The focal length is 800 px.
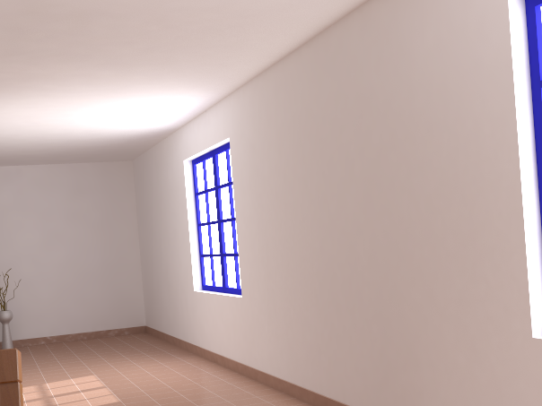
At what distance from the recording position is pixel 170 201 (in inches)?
373

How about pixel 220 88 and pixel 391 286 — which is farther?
pixel 220 88

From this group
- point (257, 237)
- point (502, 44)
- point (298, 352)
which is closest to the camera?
point (502, 44)

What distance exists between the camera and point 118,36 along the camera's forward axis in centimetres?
485

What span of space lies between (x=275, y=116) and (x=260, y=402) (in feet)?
7.04

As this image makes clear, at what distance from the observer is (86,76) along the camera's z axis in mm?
5860

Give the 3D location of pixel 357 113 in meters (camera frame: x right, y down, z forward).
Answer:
(0.51, -0.53, 4.74)

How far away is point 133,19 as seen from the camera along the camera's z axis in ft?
14.8

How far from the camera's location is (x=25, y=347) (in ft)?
35.2

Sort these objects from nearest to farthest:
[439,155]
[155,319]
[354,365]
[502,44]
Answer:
[502,44], [439,155], [354,365], [155,319]

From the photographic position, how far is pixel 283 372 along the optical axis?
618cm

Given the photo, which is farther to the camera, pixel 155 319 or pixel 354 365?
pixel 155 319

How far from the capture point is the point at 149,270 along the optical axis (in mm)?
10927

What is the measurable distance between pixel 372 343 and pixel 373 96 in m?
1.45

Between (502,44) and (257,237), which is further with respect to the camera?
(257,237)

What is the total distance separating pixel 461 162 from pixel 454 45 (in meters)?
0.55

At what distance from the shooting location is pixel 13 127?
7839mm

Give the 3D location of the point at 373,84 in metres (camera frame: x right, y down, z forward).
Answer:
(0.58, -0.66, 4.53)

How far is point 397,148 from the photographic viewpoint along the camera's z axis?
4320 millimetres

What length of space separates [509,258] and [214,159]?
190 inches

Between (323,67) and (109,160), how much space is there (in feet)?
22.0

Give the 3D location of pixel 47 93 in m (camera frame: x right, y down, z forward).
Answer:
(-1.77, -0.86, 6.35)

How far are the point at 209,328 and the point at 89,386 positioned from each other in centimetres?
150
